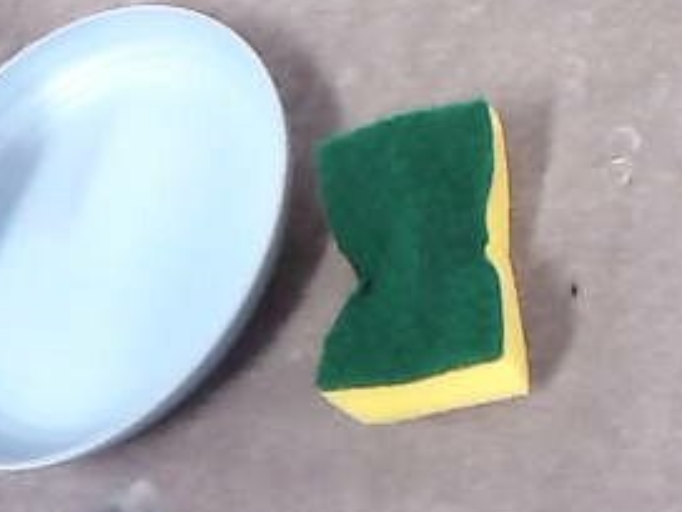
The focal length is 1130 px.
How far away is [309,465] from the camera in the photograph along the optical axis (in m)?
0.397

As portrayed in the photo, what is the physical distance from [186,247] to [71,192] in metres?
0.073

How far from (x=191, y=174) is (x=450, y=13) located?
0.404ft

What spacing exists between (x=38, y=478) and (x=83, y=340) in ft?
0.184

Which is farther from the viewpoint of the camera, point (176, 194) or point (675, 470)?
point (176, 194)

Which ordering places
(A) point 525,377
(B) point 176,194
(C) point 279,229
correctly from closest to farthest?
(A) point 525,377 < (C) point 279,229 < (B) point 176,194

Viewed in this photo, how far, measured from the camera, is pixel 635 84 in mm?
391

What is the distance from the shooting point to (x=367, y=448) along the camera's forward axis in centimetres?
38.8

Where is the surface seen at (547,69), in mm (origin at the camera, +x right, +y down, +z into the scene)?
(76, -69, 413)

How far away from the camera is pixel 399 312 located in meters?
0.363

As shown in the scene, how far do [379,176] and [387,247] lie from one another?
0.081 ft

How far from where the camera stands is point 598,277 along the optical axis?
0.368 metres

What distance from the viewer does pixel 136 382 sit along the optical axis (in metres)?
0.445

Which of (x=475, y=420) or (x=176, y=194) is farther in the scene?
(x=176, y=194)

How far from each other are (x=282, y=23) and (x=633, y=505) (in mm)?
264

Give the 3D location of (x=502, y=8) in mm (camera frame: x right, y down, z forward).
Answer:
(62, -95, 436)

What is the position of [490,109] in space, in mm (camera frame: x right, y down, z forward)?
(51, -50, 383)

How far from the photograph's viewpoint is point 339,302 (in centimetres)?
41.8

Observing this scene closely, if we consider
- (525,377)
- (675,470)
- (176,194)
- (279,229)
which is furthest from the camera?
(176,194)

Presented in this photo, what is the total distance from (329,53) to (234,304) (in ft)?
0.402

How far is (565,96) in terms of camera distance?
1.325ft

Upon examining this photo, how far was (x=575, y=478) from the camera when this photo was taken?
13.56 inches

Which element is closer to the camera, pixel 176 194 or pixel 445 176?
pixel 445 176
